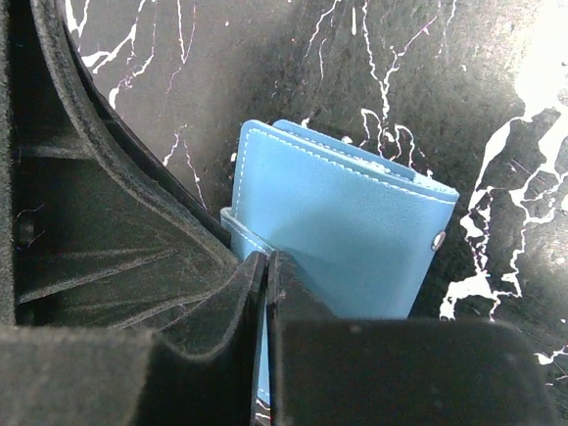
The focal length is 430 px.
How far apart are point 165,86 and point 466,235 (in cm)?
13.9

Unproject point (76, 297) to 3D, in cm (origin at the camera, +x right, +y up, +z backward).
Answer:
(-6.1, -2.5, -12.6)

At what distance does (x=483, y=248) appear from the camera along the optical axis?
0.451ft

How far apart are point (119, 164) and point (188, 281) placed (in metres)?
0.056

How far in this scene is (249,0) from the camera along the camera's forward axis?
0.160 meters

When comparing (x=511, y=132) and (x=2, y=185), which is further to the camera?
(x=511, y=132)

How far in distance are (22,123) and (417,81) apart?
0.112m

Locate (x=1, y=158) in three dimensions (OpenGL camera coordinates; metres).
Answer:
(-0.055, 0.011, -0.083)

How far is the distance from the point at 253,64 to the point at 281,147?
0.139ft

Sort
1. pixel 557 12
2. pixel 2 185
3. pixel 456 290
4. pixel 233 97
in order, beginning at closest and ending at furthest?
1. pixel 2 185
2. pixel 557 12
3. pixel 456 290
4. pixel 233 97

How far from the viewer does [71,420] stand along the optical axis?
3.0 cm

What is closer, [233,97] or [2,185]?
[2,185]

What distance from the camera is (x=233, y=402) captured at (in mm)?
74

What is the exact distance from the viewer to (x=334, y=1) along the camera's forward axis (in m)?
0.145

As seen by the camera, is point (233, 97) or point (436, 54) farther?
point (233, 97)

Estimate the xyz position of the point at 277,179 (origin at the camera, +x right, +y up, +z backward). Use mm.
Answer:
(-2, 12, -148)

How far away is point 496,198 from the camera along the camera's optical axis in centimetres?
13.3

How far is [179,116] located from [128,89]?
0.108 ft

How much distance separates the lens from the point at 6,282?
0.097 meters

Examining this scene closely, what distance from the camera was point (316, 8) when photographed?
0.487 ft

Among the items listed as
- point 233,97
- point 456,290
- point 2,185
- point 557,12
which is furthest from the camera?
point 233,97

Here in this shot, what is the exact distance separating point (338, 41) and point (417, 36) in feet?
0.089

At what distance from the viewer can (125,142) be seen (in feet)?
0.453
